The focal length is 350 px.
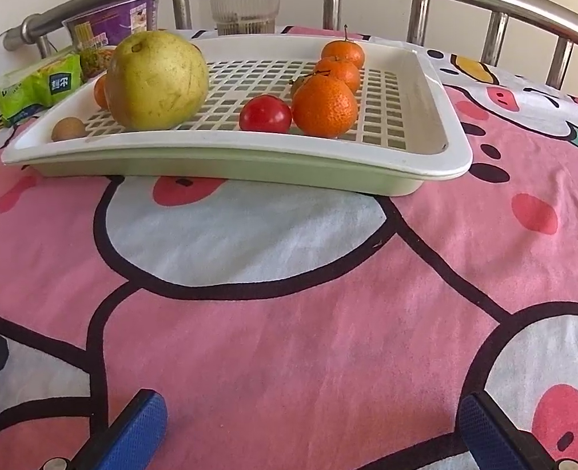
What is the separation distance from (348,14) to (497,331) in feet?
1.897

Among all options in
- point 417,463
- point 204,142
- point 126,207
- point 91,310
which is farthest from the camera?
point 126,207

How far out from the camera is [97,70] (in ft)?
1.202

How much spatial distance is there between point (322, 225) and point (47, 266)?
14.8cm

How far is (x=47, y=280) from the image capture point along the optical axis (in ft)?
0.494

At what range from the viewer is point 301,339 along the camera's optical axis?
126 mm

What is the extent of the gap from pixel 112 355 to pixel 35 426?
4.7 cm

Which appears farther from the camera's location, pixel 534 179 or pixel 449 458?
pixel 534 179

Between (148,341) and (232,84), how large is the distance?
0.241 metres

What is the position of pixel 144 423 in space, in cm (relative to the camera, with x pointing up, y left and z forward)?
(-5.4, 4.4, 8.8)

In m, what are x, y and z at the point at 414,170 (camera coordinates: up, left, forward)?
(0.029, -0.053, 0.145)

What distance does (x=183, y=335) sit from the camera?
0.128 metres

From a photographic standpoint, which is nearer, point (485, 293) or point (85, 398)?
point (85, 398)

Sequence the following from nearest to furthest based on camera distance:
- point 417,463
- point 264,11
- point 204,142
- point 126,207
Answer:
point 417,463 < point 204,142 < point 126,207 < point 264,11

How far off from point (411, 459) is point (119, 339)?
11.9 cm

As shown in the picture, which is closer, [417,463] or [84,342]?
[417,463]

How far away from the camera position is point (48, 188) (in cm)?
21.1

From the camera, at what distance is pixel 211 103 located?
0.261 m

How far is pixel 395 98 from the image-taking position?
0.871ft

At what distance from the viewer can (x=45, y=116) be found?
233 mm

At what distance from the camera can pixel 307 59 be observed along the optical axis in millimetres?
337

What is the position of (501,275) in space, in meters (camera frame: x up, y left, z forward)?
(-0.016, -0.102, 0.146)

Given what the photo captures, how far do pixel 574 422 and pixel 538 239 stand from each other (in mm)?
106
